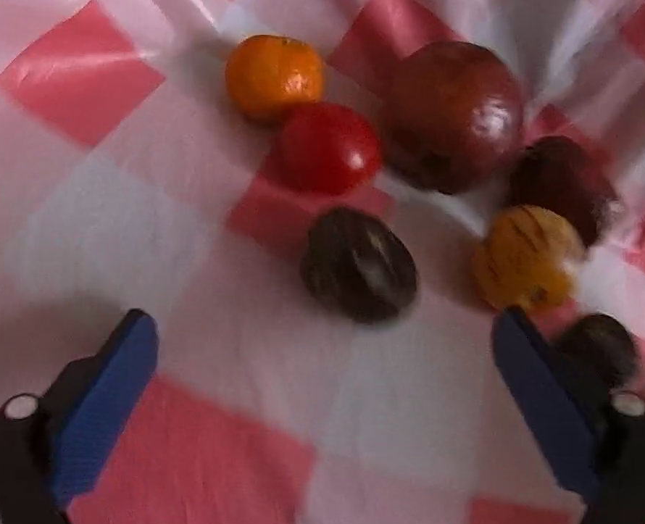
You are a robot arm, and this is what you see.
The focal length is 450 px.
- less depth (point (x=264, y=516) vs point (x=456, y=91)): point (x=264, y=516)
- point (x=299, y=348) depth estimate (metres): 0.140
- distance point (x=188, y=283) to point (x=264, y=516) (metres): 0.074
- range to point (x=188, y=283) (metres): 0.136
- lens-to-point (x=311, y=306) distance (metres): 0.150
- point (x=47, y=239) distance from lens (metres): 0.122
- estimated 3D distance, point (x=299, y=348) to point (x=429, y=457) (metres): 0.057
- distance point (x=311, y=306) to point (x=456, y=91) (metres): 0.101
